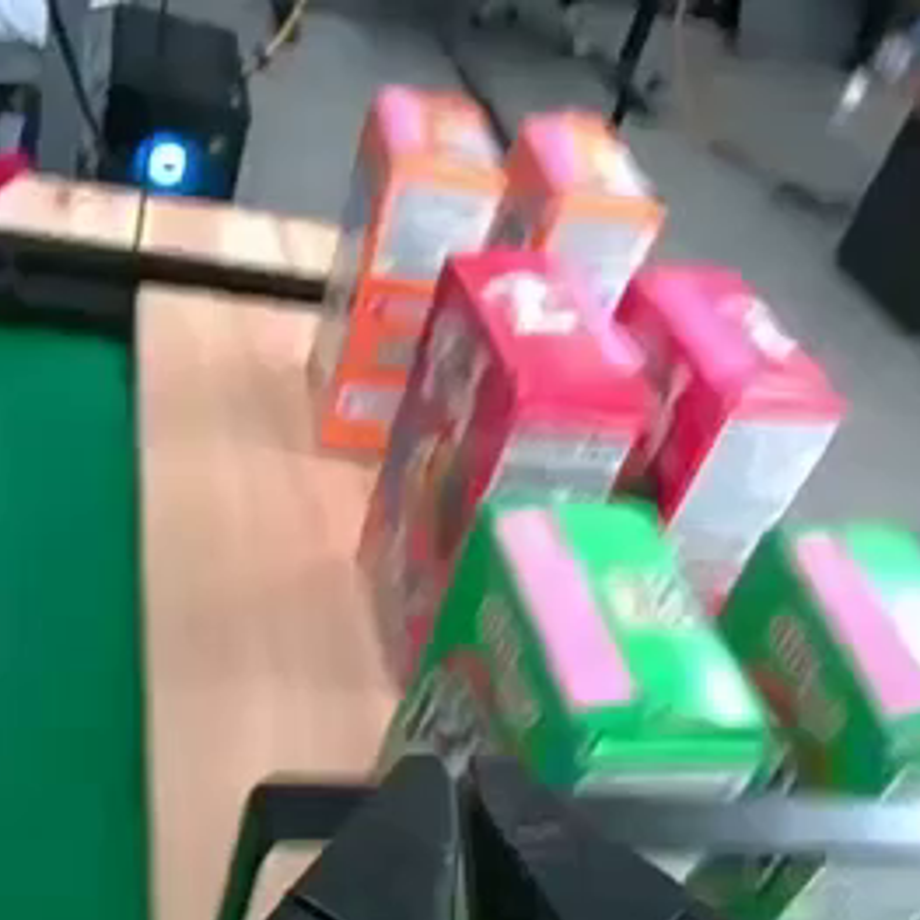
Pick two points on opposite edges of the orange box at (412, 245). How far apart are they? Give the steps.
Real span ≈ 13.3 cm
Edge pixels: (364, 451), (447, 96)
Span in the image = √((447 - 364)² + (451 - 96)²) = 365 px
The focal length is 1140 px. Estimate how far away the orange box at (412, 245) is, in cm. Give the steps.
Distance from the camera = focal length × real span / span in the image = 1140 × 13.3 / 365 = 41.5 cm
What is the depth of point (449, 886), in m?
0.08
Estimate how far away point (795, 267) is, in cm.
330.6
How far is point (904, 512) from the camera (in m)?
2.39
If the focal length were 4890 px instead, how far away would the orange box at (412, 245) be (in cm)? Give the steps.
Distance from the camera = focal length × real span / span in the image = 4890 × 13.3 / 365 = 178.2 cm
